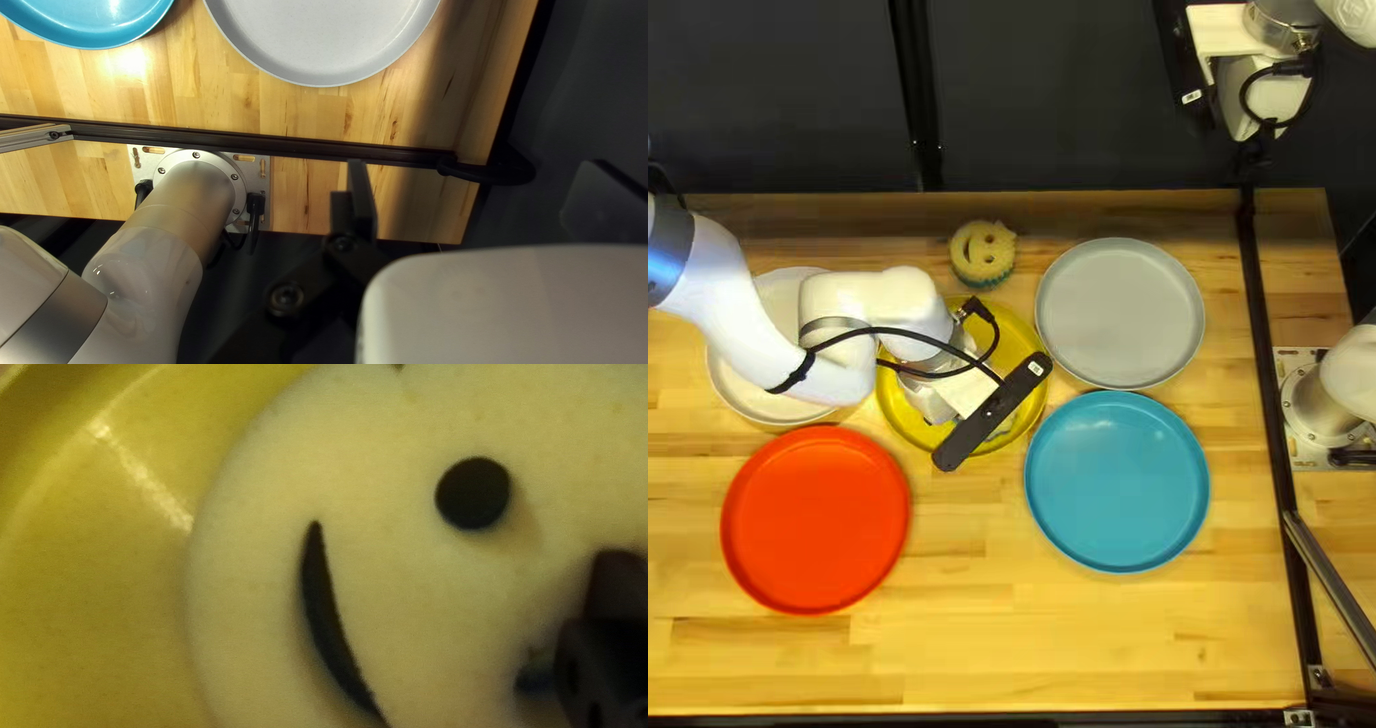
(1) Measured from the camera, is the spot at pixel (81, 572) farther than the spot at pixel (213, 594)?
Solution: Yep
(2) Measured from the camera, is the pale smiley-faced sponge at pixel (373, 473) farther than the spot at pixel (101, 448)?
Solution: Nope
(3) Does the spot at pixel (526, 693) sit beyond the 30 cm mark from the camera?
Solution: Nope
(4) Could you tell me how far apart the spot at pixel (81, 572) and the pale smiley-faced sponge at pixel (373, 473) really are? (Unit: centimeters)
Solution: Looks like 8.5 cm.
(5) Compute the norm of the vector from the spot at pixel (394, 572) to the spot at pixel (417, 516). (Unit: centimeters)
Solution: I'd say 1.1 cm.
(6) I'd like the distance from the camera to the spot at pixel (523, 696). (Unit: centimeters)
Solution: I'd estimate 16.2 cm.
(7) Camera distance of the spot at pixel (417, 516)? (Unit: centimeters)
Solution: The camera is 16.2 cm from the spot at pixel (417, 516).
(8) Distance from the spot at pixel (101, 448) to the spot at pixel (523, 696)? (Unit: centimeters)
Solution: About 10.9 cm, straight-line.
